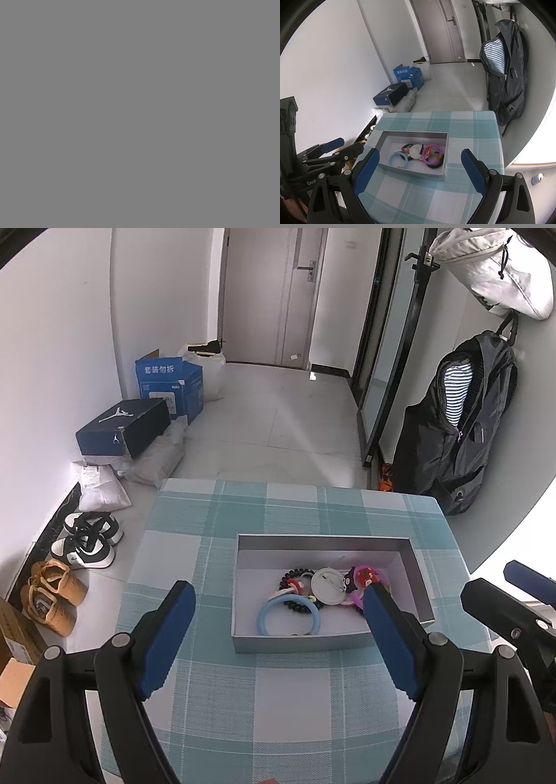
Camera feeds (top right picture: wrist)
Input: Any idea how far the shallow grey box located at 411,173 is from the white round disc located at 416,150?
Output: I get 0.078 metres.
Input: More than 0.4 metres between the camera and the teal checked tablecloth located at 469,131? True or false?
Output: False.
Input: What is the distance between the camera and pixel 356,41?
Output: 0.750 metres, roughly.
